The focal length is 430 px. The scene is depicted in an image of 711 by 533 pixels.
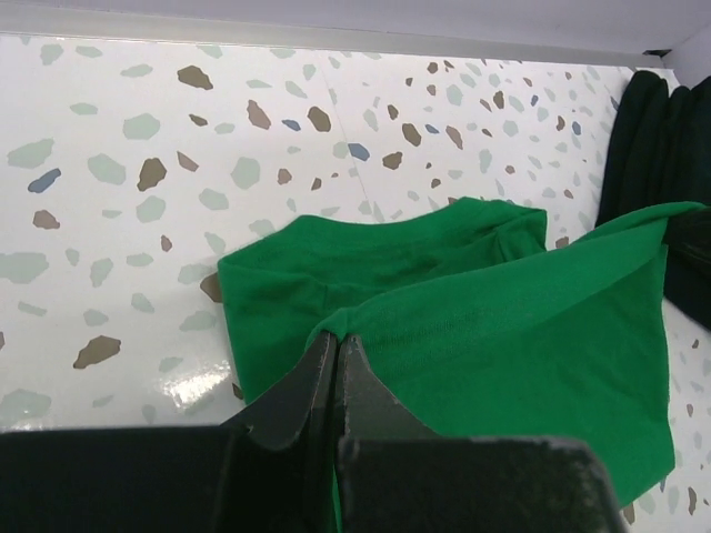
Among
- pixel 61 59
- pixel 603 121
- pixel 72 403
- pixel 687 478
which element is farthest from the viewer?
pixel 603 121

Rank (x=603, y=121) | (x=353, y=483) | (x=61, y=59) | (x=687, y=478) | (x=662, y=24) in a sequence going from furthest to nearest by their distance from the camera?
(x=662, y=24) → (x=603, y=121) → (x=687, y=478) → (x=61, y=59) → (x=353, y=483)

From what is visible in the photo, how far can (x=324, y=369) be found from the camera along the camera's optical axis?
10.6 centimetres

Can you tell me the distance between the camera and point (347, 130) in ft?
0.94

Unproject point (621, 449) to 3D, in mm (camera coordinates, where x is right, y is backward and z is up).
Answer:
(166, -275, -115)

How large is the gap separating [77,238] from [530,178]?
0.32m

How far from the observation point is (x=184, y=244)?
0.723ft

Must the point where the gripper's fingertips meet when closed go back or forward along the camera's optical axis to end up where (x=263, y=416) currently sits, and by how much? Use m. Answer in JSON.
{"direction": "back", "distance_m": 0.071}

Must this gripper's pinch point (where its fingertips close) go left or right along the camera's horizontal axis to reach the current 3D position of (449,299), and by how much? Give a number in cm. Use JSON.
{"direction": "right", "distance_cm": 4.3}

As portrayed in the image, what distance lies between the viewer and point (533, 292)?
190 mm

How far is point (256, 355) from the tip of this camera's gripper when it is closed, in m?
0.08

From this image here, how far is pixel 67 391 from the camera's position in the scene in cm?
18.1

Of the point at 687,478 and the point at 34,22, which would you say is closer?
the point at 34,22

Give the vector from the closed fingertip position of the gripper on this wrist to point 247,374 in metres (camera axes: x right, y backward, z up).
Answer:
(-0.048, -0.062, -0.026)

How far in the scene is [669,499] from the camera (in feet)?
1.04

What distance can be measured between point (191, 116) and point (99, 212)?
0.247 feet

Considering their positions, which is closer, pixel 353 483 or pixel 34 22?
pixel 353 483

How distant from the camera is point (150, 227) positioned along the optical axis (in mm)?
216

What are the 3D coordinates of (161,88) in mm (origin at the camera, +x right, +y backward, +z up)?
(-112, -240, 102)

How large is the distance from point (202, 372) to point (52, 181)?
115 mm

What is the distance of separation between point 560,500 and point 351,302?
211 mm

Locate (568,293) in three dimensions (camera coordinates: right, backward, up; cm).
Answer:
(9.6, -20.2, -1.1)

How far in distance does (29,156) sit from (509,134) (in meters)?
0.33

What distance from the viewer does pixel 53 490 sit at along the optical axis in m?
0.03

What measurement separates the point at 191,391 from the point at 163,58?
18.7cm

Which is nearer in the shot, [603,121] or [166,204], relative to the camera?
[166,204]

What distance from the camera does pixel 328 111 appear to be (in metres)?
0.28
